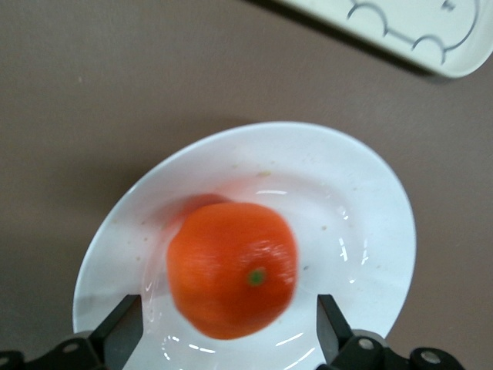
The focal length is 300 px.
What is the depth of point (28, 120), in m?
0.15
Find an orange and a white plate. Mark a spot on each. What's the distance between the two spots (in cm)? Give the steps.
Orange: at (232, 258), depth ≈ 14.2 cm
White plate: at (343, 202), depth ≈ 20.5 cm
Difference in the image plane ≈ 7.7 cm
Depth difference = 20.5 − 14.2 = 6.3 cm
Distance = √(difference in the image plane² + depth difference²) = √(7.7² + 6.3²) = 9.9 cm
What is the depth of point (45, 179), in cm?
16.4
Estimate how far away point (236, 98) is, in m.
0.18
